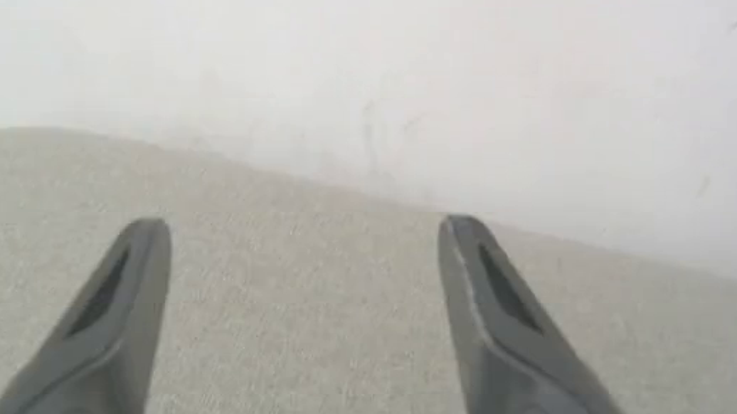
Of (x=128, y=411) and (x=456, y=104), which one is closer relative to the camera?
(x=128, y=411)

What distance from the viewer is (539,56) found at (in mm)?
511

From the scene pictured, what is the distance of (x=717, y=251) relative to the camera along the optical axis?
57.8 cm

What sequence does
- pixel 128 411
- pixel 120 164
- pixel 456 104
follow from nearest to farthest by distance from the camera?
pixel 128 411 < pixel 120 164 < pixel 456 104

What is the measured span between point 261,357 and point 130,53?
34.3 cm

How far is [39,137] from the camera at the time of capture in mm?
494

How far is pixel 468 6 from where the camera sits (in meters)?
0.499

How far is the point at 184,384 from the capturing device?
0.321 metres

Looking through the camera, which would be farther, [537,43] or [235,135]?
[235,135]

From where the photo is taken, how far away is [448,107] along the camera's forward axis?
21.66 inches

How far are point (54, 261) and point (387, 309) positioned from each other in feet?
0.606

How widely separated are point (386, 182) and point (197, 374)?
30.7 cm

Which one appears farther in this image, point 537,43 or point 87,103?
point 87,103

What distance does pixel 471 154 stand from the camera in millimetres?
569

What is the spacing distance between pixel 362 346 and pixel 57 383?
0.939ft

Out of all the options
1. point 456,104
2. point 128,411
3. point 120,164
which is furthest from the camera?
point 456,104

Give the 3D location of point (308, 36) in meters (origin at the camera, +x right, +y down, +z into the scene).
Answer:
(-0.048, -0.133, 0.536)

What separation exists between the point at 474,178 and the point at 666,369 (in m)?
0.244

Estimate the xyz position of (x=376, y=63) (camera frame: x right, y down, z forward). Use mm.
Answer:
(6, -112, 539)

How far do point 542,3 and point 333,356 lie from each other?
0.961 ft

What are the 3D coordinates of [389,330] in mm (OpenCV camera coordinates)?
(10, 63, 366)

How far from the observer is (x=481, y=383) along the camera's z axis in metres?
0.087

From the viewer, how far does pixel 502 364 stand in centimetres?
8.1
